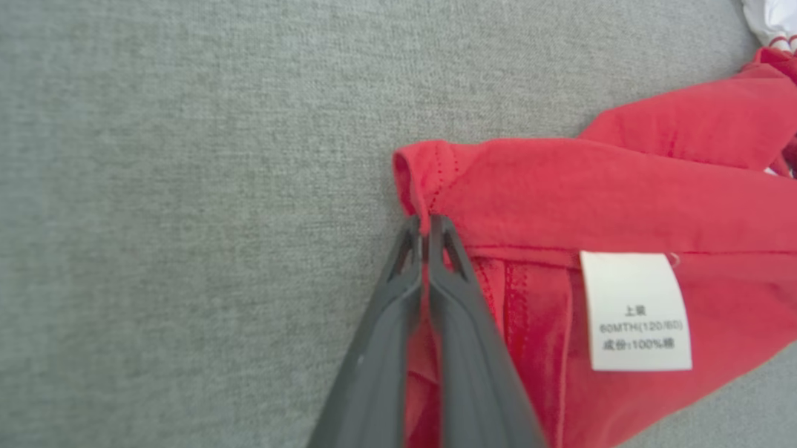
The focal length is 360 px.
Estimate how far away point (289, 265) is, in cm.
8.9
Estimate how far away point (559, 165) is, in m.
0.105
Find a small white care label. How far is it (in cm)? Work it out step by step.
Position in the image: (638, 323)
Opposite edges: (630, 253), (642, 370)
Apparent size = √((642 − 630)² + (370 − 253)²) = 118 px
Real size ≈ 3.0 cm
Distance from the camera = focal length × real size ÷ apparent size = 360 × 3.0 ÷ 118 = 9.2 cm
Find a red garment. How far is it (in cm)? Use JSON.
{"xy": [654, 186], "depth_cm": 10.6}
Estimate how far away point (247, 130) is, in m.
0.090
